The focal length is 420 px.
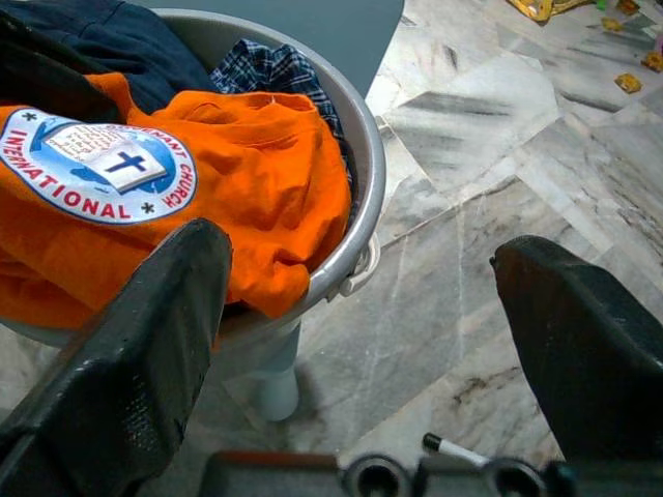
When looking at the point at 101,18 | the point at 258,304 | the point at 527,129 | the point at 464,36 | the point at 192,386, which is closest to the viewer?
the point at 192,386

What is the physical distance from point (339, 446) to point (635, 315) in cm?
75.3

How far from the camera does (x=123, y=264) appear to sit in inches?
7.04

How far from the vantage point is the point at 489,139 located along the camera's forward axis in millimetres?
1164

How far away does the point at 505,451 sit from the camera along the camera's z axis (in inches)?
30.57

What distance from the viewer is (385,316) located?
871 mm

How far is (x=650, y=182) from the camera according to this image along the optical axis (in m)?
1.171

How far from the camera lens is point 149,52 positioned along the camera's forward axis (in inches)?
12.65

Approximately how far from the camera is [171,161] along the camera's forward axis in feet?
0.658

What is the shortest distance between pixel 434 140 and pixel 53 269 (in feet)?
3.534

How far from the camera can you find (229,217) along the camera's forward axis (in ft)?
0.748

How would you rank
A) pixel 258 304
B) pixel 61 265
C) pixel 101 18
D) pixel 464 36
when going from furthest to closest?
pixel 464 36 → pixel 101 18 → pixel 258 304 → pixel 61 265

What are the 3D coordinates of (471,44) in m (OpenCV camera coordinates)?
(0.461, -0.655, 1.358)

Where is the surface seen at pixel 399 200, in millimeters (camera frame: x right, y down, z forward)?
(168, -109, 1021)

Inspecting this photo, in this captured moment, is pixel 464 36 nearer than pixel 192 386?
No

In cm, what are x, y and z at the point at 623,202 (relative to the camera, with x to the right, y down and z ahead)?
(78.9, -11.5, 112.3)

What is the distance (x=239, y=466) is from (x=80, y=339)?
0.103 ft

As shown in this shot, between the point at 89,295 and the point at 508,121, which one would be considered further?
the point at 508,121

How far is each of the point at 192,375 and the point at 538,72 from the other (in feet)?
5.090

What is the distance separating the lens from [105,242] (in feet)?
0.573

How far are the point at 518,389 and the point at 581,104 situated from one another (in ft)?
3.116

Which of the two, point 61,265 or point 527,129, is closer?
point 61,265

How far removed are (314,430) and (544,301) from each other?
2.418ft
